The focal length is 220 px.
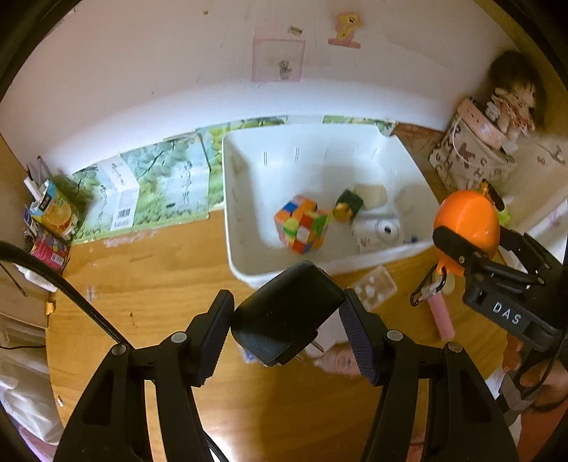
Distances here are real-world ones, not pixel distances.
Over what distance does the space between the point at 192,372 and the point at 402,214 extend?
39.5 cm

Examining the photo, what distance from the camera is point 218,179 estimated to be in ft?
1.249

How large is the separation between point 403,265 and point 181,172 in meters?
0.436

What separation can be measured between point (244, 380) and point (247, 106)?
392 mm

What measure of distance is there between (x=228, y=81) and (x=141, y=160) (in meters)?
0.214

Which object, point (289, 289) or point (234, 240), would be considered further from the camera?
point (234, 240)

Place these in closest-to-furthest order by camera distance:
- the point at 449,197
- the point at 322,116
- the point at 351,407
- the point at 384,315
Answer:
the point at 449,197 → the point at 351,407 → the point at 384,315 → the point at 322,116

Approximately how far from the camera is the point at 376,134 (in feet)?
1.213

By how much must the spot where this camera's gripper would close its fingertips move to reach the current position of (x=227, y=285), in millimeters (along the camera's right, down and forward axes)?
(-82, 34, 169)

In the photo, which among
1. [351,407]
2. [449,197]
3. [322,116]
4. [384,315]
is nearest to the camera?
[449,197]

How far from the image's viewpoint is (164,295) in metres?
0.284

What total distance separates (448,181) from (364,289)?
35.8 cm

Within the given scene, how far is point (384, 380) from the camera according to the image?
0.061 metres

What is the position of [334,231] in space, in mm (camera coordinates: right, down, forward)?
(80, -10, 342)

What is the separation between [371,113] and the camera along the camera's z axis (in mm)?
330

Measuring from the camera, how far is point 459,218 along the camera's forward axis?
13.0cm

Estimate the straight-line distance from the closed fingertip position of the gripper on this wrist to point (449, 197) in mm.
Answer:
159

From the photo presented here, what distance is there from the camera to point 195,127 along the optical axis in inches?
11.70

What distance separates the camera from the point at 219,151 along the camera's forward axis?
359 mm

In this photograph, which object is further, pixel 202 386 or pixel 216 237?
pixel 216 237

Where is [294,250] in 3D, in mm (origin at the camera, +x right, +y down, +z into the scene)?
(14, 18, 307)

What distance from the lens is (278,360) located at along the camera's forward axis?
101 millimetres

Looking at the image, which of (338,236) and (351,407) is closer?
(351,407)

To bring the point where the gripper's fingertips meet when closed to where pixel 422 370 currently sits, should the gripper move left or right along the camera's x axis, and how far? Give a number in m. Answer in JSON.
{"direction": "right", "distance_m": 0.053}

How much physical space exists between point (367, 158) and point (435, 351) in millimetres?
429

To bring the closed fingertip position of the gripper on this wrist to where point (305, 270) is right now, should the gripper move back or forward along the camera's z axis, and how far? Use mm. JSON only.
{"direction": "back", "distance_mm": 24}

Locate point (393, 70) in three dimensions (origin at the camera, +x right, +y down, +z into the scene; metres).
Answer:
(0.179, -0.274, 0.247)
